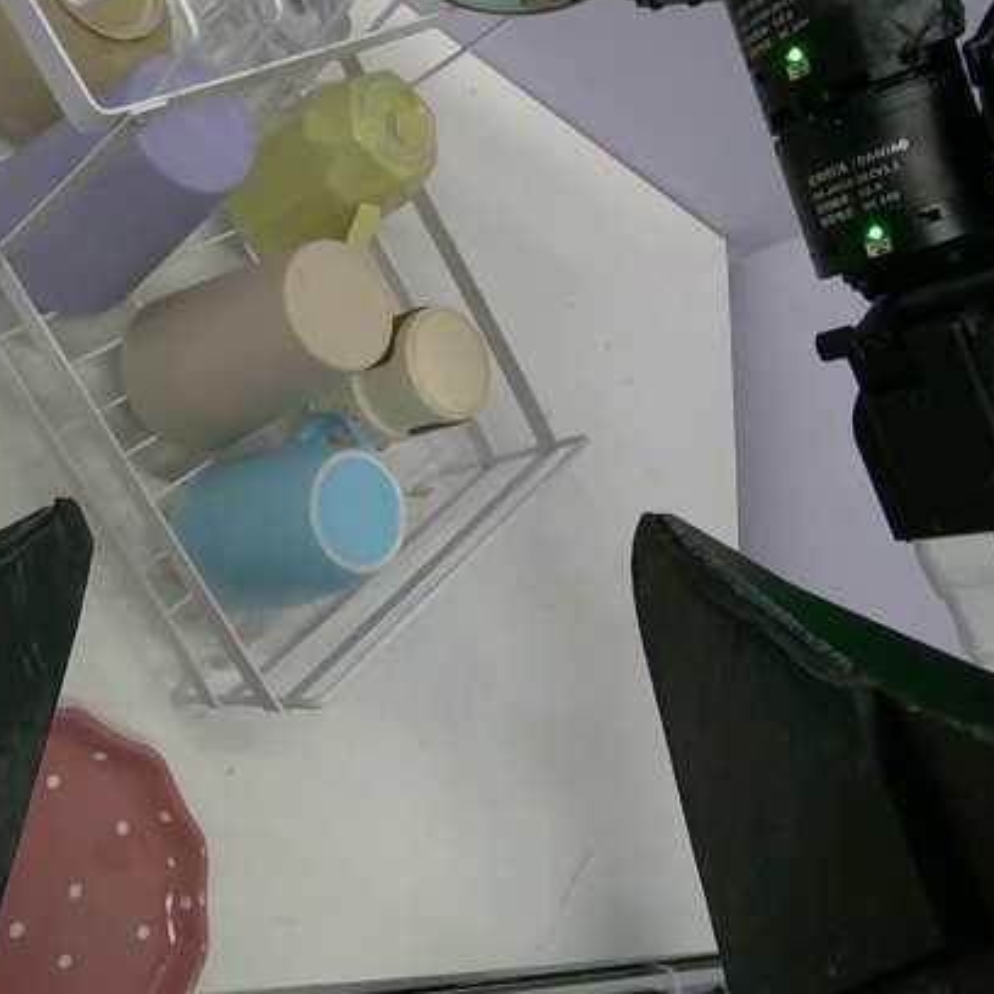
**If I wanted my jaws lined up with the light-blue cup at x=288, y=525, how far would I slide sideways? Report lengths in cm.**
4.4 cm left, approximately.

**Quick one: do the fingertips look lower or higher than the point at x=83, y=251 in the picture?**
The fingertips are lower in the picture.

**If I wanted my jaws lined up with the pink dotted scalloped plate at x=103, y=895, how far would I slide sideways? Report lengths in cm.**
13.7 cm left, approximately.

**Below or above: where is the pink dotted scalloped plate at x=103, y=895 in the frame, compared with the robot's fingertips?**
In the frame, the pink dotted scalloped plate at x=103, y=895 is below the robot's fingertips.

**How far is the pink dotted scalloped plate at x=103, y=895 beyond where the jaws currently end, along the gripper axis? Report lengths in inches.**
The pink dotted scalloped plate at x=103, y=895: 1.2 in.

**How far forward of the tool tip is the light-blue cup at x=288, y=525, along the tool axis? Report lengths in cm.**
About 15.2 cm, forward only.

